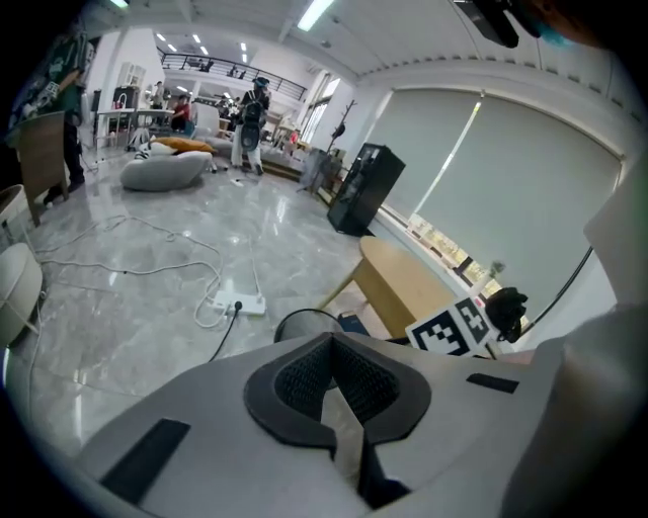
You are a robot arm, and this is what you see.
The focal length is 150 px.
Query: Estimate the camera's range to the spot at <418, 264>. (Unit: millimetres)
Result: Roughly 691mm from the viewpoint.
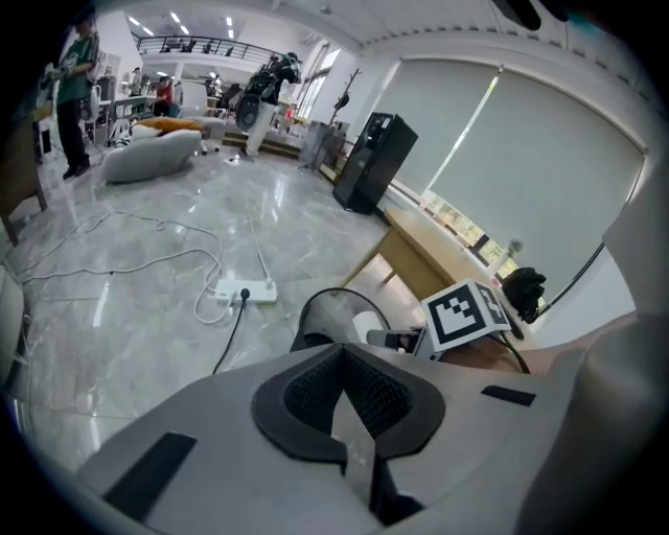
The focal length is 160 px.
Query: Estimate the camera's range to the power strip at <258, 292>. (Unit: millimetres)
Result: Roughly 543mm from the viewpoint.
